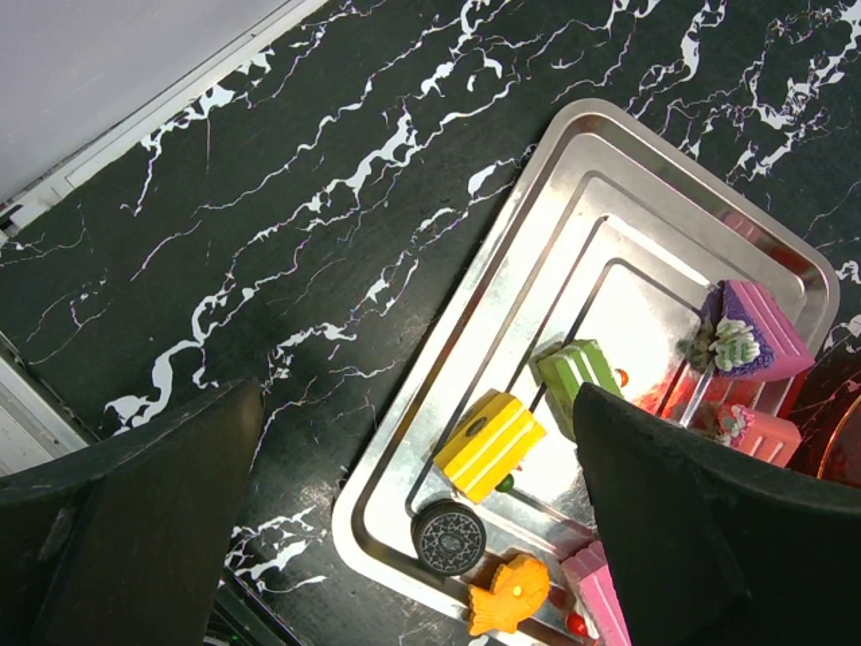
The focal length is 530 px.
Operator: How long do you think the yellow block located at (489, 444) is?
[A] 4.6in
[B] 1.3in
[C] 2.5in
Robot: C
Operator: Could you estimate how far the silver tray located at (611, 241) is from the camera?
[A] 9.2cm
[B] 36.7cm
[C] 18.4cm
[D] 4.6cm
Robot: B
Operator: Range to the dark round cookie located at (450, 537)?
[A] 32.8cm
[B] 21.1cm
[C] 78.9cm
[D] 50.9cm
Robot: A
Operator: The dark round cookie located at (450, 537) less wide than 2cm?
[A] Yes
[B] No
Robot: B
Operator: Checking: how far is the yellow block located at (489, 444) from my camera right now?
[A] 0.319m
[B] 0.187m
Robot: A
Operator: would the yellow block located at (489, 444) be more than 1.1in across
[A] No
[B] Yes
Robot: B
